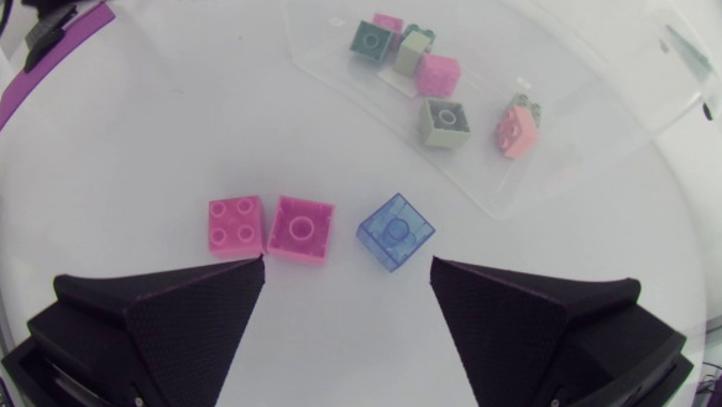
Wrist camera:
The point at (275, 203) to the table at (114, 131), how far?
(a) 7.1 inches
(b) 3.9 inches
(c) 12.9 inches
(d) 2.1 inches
a
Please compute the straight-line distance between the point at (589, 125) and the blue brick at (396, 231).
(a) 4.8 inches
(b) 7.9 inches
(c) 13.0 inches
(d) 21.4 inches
c
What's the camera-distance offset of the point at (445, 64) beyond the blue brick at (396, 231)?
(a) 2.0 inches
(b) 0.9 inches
a
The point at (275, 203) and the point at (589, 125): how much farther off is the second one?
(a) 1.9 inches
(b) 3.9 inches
b
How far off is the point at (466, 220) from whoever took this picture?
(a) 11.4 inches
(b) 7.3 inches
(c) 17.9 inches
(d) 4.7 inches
b
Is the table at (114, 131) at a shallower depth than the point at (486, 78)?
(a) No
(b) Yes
b
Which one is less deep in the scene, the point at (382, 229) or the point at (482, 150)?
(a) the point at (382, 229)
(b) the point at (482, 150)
a
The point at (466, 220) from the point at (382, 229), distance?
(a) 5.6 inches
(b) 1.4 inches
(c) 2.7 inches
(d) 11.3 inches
c
